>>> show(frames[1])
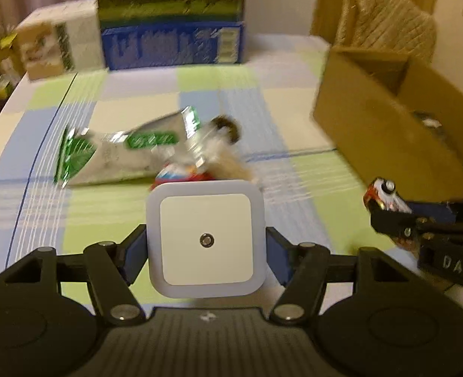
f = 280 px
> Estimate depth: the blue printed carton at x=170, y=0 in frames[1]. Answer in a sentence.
The range from the camera to the blue printed carton at x=170, y=0 in frames[1] is 41.5 centimetres.
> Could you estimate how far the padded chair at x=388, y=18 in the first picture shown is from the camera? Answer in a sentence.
The range from the camera to the padded chair at x=388, y=18 in the first picture shown is 63.9 centimetres.
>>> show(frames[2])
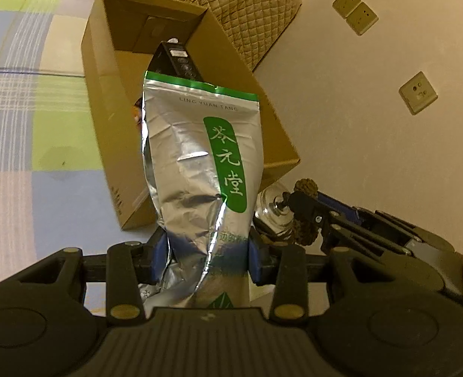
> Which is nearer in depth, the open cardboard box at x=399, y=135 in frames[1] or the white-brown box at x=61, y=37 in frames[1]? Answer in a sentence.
Of the two, the open cardboard box at x=399, y=135 in frames[1] and the white-brown box at x=61, y=37 in frames[1], the one nearest the camera is the open cardboard box.
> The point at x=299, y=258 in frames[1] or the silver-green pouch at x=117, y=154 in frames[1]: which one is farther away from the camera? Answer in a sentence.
From the camera's viewpoint, the farther of the point at x=299, y=258 in frames[1] and the silver-green pouch at x=117, y=154 in frames[1] is the silver-green pouch at x=117, y=154 in frames[1].
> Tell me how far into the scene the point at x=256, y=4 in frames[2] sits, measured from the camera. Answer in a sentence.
The point at x=256, y=4 in frames[2] has a depth from the camera of 77.0 centimetres.
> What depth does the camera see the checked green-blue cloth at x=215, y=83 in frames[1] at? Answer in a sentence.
The estimated depth of the checked green-blue cloth at x=215, y=83 in frames[1] from the camera is 49.0 centimetres.
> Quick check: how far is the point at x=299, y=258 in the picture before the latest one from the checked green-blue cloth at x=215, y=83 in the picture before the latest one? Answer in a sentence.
Measured point to point, the point at x=299, y=258 in the picture before the latest one and the checked green-blue cloth at x=215, y=83 in the picture before the latest one are 44.7 centimetres apart.
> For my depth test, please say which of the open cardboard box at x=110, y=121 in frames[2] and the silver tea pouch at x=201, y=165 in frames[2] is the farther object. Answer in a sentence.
Of the two, the open cardboard box at x=110, y=121 in frames[2] and the silver tea pouch at x=201, y=165 in frames[2], the farther is the open cardboard box.
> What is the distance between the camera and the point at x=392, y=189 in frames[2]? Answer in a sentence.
The camera's distance to the point at x=392, y=189 in frames[2] comes out to 67.3 centimetres.
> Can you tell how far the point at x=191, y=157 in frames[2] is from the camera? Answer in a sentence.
The range from the camera to the point at x=191, y=157 in frames[2] is 13.7 centimetres.
